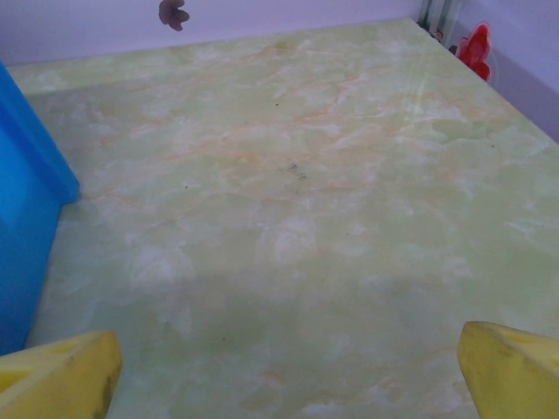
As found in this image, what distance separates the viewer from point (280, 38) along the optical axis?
36.5 centimetres

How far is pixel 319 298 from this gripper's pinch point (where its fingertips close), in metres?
0.078

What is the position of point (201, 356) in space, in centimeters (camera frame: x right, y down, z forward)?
(-3.6, 6.6, 15.2)

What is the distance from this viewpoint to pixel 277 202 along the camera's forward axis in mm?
210

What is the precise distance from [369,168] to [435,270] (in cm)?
8.1

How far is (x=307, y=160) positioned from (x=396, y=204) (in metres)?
0.067

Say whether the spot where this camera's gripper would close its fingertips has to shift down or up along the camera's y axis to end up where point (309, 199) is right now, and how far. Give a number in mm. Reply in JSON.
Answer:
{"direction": "up", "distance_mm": 43}

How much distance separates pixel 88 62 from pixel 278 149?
244 millimetres

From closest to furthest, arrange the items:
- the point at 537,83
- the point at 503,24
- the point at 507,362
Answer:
the point at 507,362 → the point at 537,83 → the point at 503,24

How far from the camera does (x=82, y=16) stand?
1.182 feet

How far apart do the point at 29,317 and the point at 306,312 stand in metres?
0.133

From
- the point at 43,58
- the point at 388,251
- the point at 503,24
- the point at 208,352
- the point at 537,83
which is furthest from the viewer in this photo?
the point at 43,58

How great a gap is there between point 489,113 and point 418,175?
101mm

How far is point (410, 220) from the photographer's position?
0.650 ft

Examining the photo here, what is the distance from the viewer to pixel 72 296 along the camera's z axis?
173 millimetres

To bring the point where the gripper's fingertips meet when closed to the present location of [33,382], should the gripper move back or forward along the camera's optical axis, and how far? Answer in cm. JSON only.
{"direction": "back", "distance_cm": 2.8}

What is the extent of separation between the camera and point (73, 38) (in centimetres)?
37.4

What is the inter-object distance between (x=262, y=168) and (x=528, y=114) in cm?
28.8

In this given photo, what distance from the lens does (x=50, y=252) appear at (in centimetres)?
19.1

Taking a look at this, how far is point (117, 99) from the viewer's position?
29.6 centimetres

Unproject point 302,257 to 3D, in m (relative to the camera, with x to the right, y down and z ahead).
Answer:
(0.011, 0.026, 0.184)

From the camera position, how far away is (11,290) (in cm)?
15.3

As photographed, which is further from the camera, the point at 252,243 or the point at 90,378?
the point at 252,243

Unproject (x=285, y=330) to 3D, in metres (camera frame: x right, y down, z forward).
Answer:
(0.002, 0.056, 0.159)

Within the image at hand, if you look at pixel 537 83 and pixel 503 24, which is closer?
pixel 537 83

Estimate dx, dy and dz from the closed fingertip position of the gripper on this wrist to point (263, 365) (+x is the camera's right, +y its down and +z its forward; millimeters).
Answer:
(-10, 32, 56)

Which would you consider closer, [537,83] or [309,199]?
[309,199]
